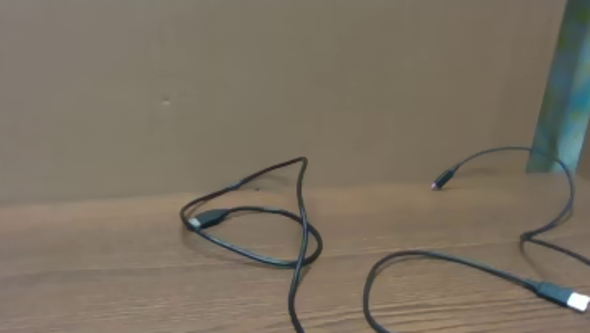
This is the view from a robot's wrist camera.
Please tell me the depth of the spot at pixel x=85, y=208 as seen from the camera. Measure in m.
0.581 meters
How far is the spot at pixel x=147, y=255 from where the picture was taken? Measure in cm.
49.4 centimeters
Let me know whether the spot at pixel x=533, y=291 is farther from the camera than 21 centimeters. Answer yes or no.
yes
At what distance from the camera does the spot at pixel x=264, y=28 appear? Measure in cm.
58.2 centimeters
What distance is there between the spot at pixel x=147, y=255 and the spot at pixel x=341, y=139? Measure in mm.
273 millimeters
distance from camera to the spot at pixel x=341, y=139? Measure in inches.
25.4 inches
